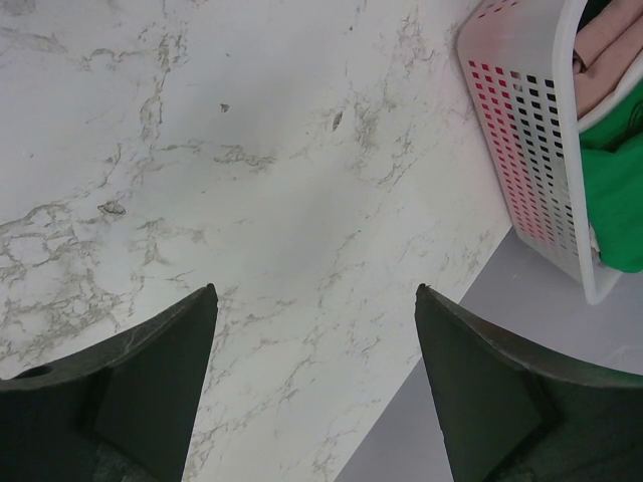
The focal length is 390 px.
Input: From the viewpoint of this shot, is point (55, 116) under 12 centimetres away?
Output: no
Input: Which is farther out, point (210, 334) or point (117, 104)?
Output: point (117, 104)
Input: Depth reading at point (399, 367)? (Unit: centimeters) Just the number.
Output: 42.0
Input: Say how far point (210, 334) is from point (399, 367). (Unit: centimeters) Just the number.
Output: 32.1
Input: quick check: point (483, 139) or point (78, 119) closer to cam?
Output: point (78, 119)
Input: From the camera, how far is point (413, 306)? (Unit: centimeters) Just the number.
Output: 39.6
